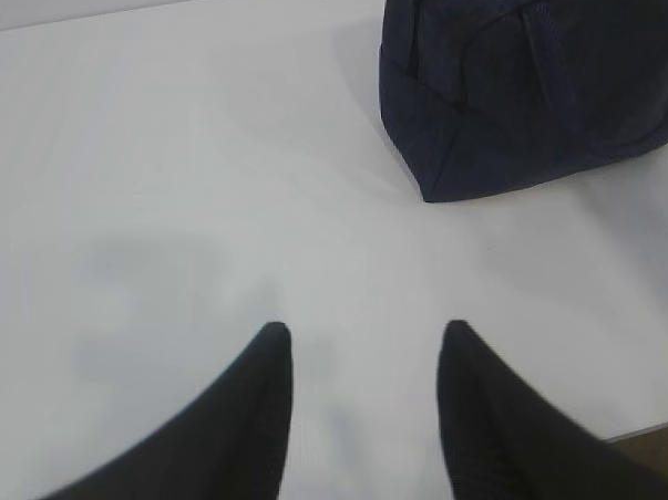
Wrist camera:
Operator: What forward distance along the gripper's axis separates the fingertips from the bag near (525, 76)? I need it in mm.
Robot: 236
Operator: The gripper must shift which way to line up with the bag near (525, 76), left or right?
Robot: right
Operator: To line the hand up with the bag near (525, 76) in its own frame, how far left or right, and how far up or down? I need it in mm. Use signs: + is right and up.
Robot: 99, 33
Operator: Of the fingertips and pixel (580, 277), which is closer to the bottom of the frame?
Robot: the fingertips
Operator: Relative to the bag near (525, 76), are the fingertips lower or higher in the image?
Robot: lower
